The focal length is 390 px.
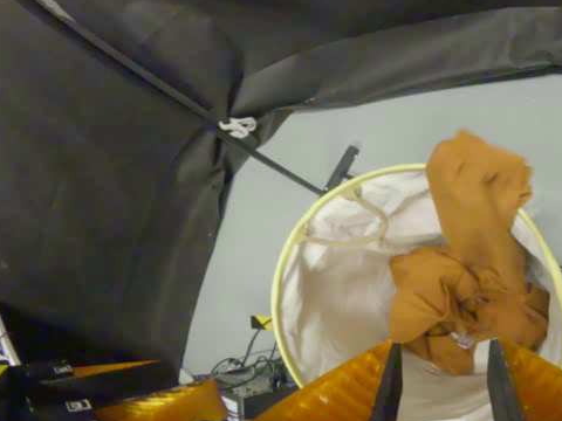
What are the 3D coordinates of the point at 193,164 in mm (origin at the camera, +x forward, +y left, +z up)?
(1209, 294, 161)

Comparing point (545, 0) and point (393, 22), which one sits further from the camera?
point (393, 22)

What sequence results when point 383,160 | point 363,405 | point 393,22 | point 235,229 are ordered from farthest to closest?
point 235,229 > point 383,160 > point 393,22 > point 363,405

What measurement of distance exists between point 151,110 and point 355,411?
41.50 inches

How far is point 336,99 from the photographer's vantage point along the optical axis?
3.685ft

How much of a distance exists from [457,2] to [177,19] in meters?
0.708

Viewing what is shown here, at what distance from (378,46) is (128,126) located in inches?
29.23

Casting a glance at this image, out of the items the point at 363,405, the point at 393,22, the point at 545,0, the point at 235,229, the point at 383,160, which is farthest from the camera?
the point at 235,229

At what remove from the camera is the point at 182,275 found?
1289 mm

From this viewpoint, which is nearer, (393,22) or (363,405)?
(363,405)

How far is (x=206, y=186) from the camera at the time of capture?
127.4cm

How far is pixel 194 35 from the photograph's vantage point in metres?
0.931

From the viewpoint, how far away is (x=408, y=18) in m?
0.771

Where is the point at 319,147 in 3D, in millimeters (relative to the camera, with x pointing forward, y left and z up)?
(1136, -111, 214)

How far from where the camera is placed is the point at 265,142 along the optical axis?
1.276m

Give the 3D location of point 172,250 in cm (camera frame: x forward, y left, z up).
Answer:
(132.8, 40.4, -15.8)

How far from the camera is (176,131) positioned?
3.651ft

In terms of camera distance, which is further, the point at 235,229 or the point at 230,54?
the point at 235,229

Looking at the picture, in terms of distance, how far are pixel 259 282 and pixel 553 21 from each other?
110.9 cm

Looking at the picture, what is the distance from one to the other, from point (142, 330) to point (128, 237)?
1.170ft

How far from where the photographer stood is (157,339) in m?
1.261

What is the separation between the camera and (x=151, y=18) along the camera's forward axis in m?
0.855

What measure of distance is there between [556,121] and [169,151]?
1124mm
